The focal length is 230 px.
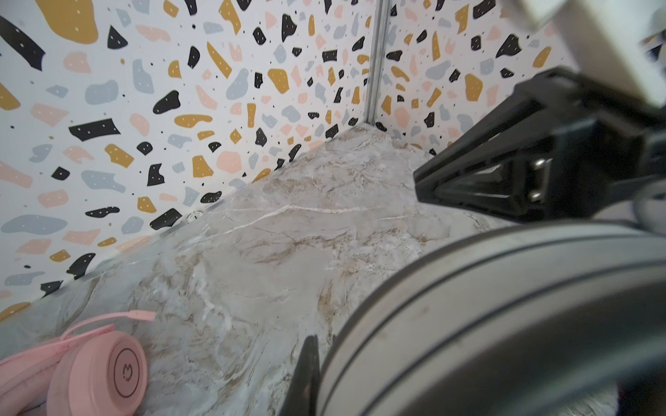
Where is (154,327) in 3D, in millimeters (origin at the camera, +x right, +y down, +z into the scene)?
(-271, 157, 363)

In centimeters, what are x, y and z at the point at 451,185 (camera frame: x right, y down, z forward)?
(8.7, -2.2, 16.4)

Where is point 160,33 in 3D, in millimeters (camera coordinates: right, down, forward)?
(-254, -262, 354)

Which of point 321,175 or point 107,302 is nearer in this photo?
point 107,302

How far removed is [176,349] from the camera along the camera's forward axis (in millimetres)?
344

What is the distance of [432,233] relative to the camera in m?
0.48

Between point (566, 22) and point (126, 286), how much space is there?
1.900ft

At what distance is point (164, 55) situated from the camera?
1.212ft

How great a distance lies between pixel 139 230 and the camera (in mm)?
474

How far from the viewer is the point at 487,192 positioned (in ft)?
0.53

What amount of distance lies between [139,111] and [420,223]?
546 millimetres

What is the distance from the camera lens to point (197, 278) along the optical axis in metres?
0.41

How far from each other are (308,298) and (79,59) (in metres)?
0.45

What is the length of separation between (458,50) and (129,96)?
2.238ft

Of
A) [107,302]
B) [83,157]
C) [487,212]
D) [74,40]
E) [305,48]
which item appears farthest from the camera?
[305,48]

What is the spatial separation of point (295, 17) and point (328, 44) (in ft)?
0.36

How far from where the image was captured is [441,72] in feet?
1.99

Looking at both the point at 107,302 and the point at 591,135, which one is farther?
the point at 107,302

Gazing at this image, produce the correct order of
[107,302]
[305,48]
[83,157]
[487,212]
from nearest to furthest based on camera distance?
[487,212] → [83,157] → [107,302] → [305,48]

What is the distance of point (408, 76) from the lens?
2.193 ft

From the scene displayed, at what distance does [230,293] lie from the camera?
1.304ft

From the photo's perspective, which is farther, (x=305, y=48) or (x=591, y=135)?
(x=305, y=48)

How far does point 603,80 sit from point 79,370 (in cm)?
46.9
